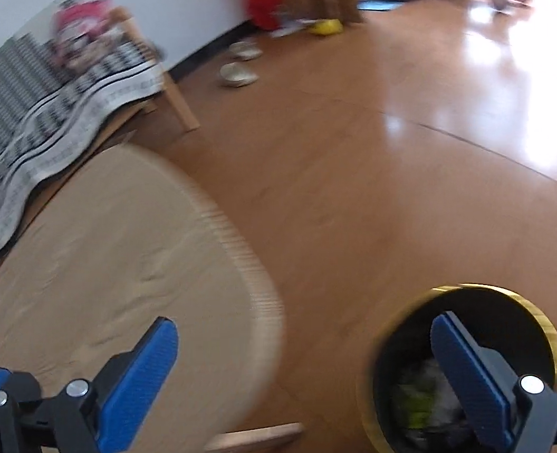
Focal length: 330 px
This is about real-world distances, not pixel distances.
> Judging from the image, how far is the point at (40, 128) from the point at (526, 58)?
191.9 cm.
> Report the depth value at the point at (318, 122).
105.4 cm.
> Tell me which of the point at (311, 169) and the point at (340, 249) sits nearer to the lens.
The point at (340, 249).
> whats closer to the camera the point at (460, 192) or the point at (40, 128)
The point at (460, 192).
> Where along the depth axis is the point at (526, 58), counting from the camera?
93.2 cm.
